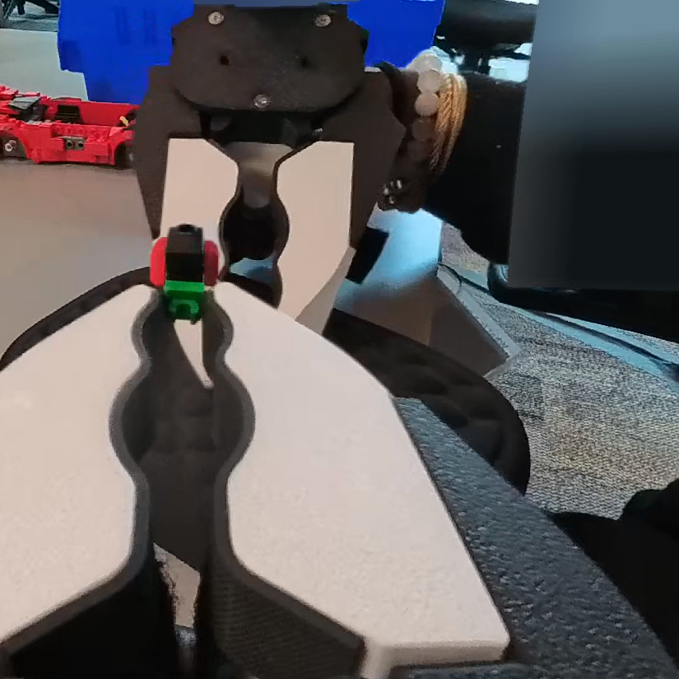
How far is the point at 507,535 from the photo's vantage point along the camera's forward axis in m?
0.08

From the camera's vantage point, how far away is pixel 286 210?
231 mm

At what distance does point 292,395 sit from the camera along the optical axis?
0.10 meters

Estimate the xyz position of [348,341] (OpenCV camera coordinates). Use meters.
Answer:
(0.001, 0.001, 0.261)

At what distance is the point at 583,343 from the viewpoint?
1.60m

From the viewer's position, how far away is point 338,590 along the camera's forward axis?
71 millimetres

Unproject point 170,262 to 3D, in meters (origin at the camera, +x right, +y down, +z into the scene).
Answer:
(-0.035, -0.016, 0.133)

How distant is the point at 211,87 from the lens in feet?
0.78

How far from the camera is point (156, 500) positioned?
0.613 feet

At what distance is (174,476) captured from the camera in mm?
192

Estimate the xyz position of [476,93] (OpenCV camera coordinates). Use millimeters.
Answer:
(56, -109, 317)

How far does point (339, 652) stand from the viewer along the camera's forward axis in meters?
0.07
